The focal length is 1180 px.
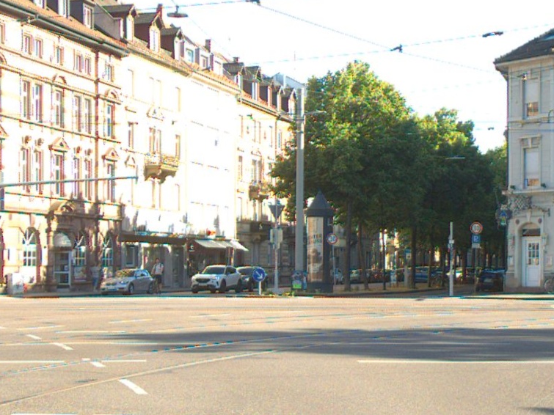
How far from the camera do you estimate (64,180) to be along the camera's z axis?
58.2 meters

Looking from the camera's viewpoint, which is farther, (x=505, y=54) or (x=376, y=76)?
(x=376, y=76)

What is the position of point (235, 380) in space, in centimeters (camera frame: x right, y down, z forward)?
(-50, 194, 1389)

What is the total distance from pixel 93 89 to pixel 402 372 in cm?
6058

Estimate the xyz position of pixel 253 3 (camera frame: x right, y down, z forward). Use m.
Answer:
(-0.38, -3.22, 19.76)

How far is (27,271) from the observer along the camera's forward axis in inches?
2595

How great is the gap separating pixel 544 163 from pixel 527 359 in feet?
139

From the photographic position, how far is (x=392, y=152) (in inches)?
2710

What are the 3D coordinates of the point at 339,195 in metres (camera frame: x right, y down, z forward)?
(3.75, -0.67, 71.09)

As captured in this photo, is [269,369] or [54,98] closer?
[269,369]

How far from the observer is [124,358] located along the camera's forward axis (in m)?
16.8

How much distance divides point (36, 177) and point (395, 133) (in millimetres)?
20749

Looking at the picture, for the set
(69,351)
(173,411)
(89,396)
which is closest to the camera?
(173,411)

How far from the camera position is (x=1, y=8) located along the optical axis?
62537mm

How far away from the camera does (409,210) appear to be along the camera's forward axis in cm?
7490

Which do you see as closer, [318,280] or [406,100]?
[318,280]

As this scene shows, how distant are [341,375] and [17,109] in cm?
5214

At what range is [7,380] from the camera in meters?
13.8

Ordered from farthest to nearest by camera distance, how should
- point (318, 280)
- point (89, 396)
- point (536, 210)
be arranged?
point (318, 280) → point (536, 210) → point (89, 396)

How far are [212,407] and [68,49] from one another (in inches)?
2415

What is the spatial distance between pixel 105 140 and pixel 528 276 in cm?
2895

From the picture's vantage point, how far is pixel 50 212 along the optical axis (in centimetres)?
6742

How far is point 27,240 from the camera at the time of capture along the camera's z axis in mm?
66041
